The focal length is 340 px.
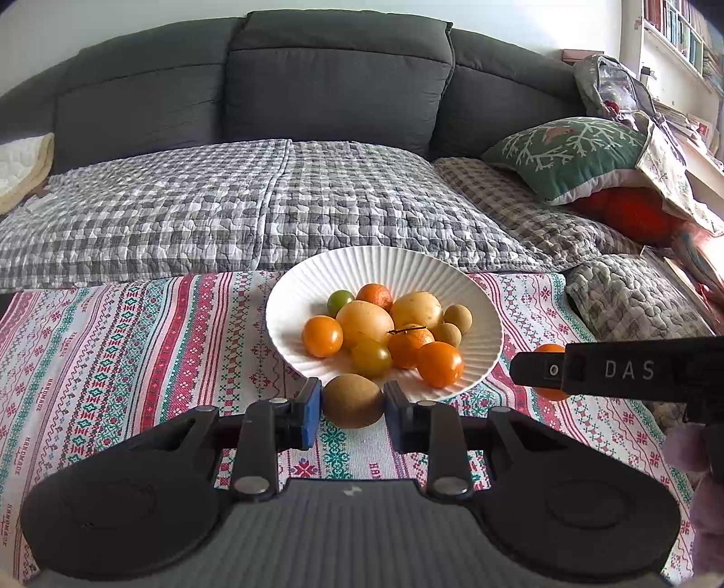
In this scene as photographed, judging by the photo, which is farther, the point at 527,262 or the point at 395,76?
the point at 395,76

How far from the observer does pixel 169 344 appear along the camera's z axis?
281 mm

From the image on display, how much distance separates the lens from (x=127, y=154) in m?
0.676

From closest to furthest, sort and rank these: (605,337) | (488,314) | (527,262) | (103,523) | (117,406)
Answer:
(103,523), (117,406), (488,314), (605,337), (527,262)

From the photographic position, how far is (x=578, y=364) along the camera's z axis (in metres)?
0.093

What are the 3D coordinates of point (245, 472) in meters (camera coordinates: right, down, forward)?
(-0.023, 0.036, 0.065)

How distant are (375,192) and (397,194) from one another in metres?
0.032

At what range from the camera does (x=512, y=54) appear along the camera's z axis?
2.219ft

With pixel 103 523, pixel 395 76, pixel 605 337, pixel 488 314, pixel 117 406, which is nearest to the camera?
pixel 103 523

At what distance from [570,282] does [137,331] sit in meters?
0.514

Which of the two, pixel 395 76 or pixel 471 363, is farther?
pixel 395 76

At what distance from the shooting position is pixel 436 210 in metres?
0.433

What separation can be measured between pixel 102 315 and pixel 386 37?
2.799 feet

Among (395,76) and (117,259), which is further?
(395,76)

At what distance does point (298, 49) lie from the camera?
0.652 m

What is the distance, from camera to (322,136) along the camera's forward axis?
73.9cm

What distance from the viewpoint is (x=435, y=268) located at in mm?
352

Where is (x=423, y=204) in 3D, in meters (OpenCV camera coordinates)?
(0.099, -0.144, 0.443)

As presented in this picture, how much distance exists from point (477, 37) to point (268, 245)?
893 millimetres

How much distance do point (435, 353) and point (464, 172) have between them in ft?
2.003

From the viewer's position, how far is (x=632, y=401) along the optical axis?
249mm

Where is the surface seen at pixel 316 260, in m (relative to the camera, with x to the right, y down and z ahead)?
(-0.037, -0.051, 0.346)

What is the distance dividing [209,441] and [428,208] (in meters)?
0.417
